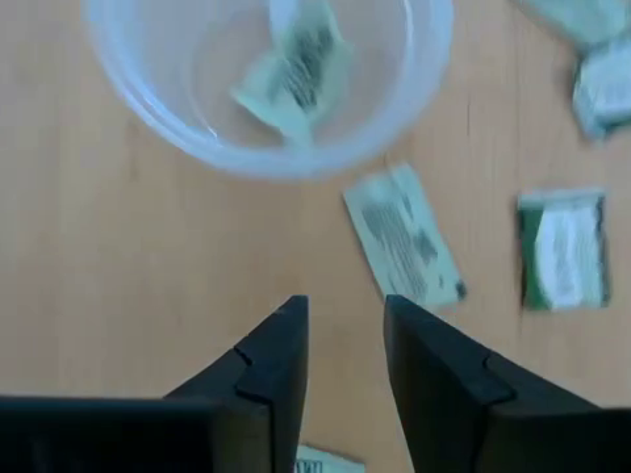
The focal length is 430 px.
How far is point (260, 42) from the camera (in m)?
0.174
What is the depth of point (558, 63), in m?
0.191
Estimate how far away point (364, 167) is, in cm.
17.6
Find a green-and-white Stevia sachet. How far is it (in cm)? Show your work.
Position in the image: (560, 214)
Endpoints: (560, 190), (567, 307)
Span in the image = sqrt((567 - 560)**2 + (307 - 190)**2) = 117 px
True span ~ 5.1 cm
Distance from the camera = focal length * true span / span in the image = 430 * 5.1 / 117 = 18.7 cm
